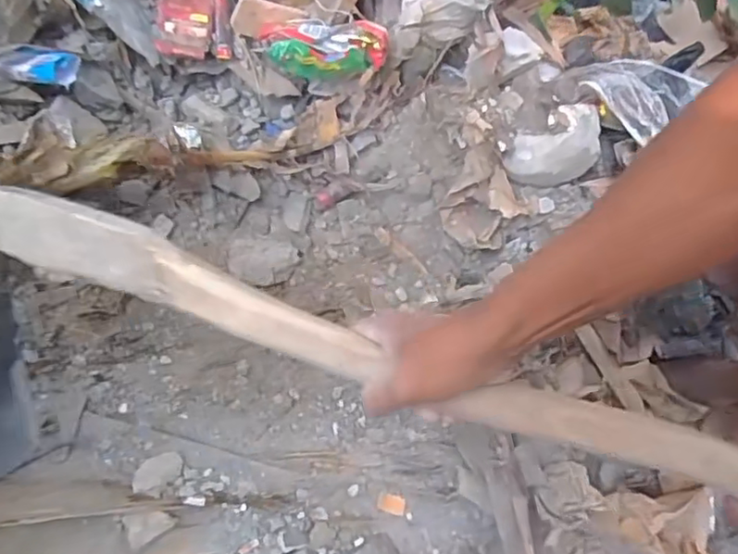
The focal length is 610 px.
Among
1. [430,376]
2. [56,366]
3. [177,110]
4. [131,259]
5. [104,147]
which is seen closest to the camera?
[430,376]

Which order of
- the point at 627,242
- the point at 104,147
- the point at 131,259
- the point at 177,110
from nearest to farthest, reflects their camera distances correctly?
the point at 627,242, the point at 131,259, the point at 104,147, the point at 177,110

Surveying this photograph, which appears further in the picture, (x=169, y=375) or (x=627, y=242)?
(x=169, y=375)

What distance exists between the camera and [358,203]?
0.94m

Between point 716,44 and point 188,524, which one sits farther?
point 716,44

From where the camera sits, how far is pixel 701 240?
0.34 meters

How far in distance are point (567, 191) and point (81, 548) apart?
0.78 meters

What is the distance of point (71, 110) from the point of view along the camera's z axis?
0.84 metres

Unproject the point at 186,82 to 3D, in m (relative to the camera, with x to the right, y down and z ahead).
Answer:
(-0.274, -0.291, 0.912)

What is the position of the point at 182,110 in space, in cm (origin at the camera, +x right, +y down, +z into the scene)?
(-28.0, -25.0, 91.7)

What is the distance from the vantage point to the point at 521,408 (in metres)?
0.43

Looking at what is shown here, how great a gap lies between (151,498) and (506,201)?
0.61 metres

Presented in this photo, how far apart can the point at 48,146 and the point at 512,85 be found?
62.4 centimetres

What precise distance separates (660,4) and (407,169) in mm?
503

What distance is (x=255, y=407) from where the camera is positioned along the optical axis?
876 mm

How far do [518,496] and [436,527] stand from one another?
13.0 centimetres

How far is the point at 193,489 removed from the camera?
0.79 metres

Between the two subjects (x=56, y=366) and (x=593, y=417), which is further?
(x=56, y=366)

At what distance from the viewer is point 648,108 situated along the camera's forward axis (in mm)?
797

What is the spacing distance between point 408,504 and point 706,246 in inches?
25.15

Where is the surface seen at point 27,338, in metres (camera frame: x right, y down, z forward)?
(-0.443, 0.080, 0.789)

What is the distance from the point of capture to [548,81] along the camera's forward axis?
34.93 inches

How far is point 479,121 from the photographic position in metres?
0.86
